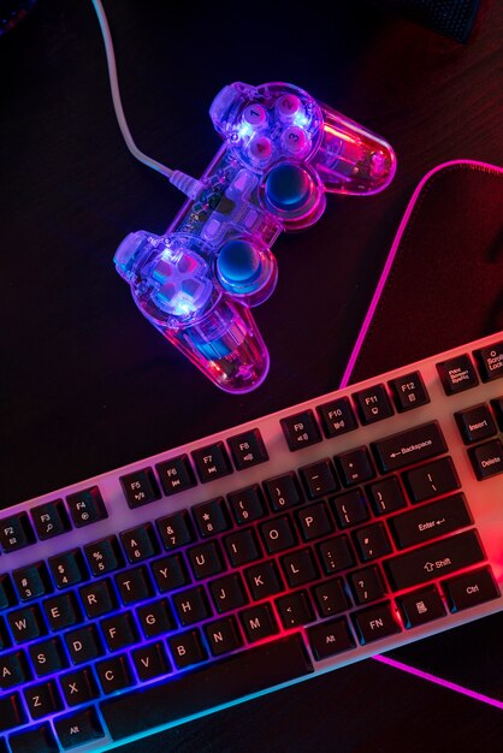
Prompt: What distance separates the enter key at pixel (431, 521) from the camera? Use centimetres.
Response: 53.2

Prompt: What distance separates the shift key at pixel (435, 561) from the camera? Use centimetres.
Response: 53.2

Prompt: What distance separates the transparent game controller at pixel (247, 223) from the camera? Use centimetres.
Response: 56.4

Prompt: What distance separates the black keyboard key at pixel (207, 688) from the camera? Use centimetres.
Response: 54.3

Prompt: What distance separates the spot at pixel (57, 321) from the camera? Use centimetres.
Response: 59.8

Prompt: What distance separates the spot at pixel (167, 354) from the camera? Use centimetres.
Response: 59.5

